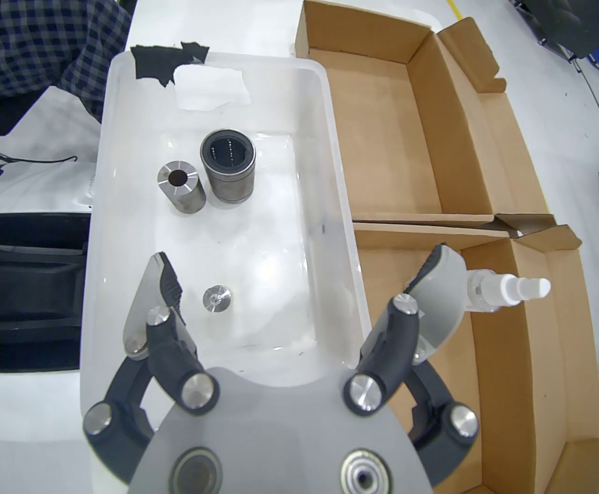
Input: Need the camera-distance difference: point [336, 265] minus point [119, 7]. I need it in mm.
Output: -126 mm
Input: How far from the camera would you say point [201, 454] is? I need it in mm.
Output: 46 mm
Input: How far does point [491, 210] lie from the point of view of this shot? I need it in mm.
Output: 257 mm
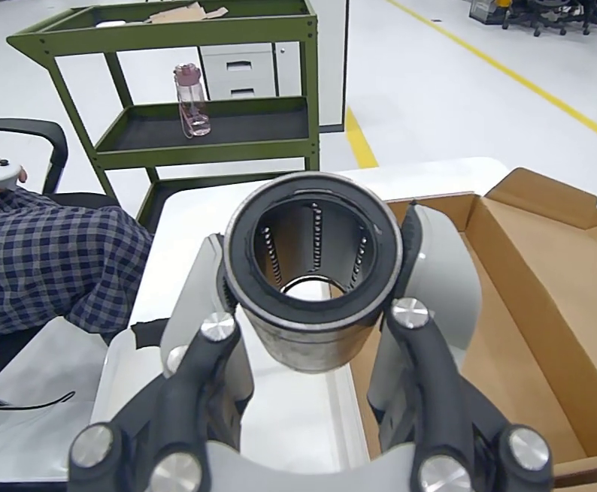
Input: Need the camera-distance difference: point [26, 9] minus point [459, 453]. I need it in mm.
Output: 4634 mm
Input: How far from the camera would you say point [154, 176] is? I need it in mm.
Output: 1482 mm
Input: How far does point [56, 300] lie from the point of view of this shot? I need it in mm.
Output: 573 mm
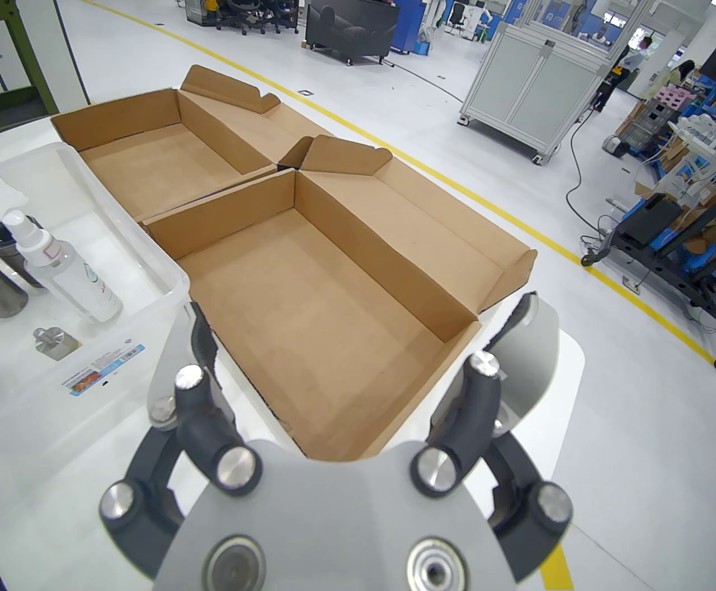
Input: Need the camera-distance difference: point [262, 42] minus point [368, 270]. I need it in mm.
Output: 2782 mm
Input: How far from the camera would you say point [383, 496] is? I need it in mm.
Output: 54 mm
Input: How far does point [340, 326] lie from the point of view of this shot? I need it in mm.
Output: 333 mm
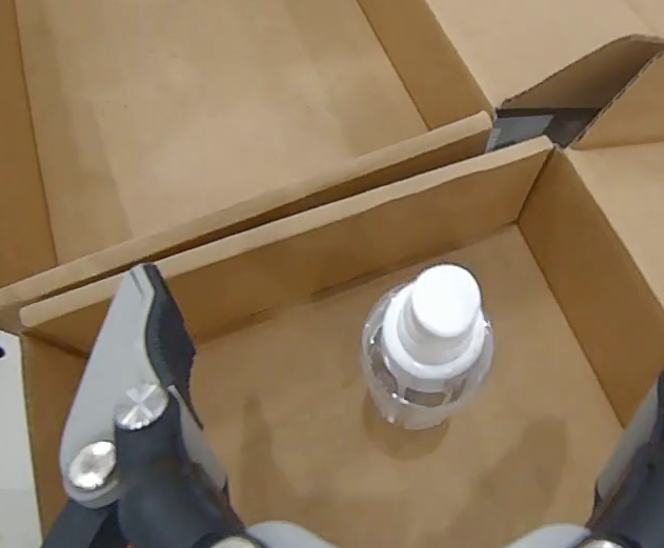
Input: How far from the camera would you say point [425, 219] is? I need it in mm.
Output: 222 mm
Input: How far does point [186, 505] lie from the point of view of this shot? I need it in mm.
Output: 79 mm
